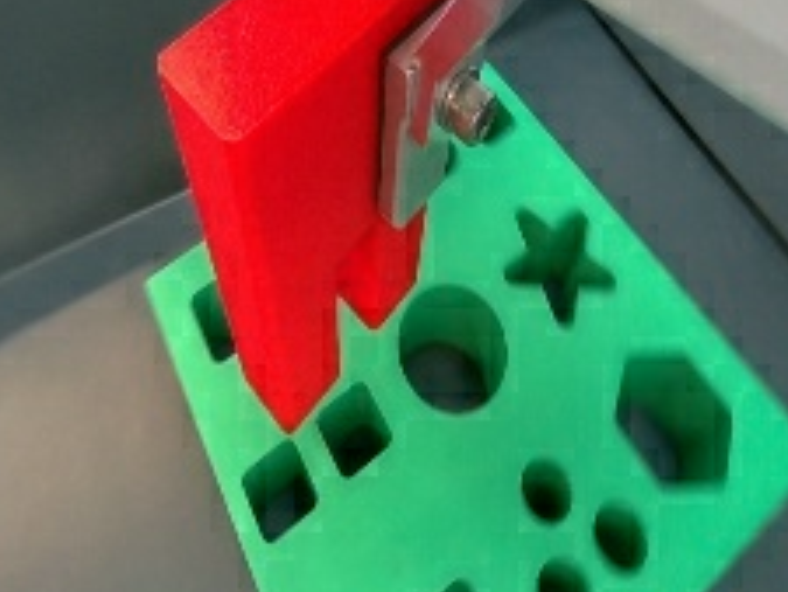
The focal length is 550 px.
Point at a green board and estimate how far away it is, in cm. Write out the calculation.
Location: (548, 453)
Endpoints: (249, 563), (689, 302)
Span in the image = √((689 − 249)² + (563 − 302)²) = 512 px
True span ≈ 23.0 cm
Depth = focal length × true span / span in the image = 550 × 23.0 / 512 = 24.7 cm
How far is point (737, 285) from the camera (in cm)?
32.9
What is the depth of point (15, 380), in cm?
32.0
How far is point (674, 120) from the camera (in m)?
0.385
